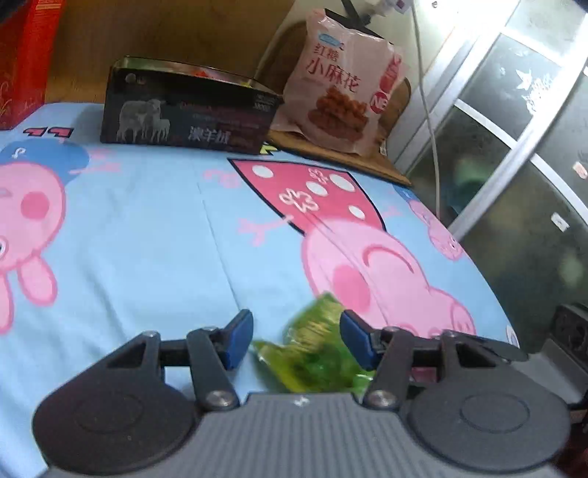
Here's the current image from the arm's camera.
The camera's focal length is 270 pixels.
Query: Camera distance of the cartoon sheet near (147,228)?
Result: 17.0 centimeters
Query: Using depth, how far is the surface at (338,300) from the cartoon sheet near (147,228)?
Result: 14.9 centimeters
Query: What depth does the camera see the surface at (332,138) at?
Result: 44.0 centimeters
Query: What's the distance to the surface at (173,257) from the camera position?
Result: 16.4 centimeters
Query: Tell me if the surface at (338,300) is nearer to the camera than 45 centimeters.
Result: Yes
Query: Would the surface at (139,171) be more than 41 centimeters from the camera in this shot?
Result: No
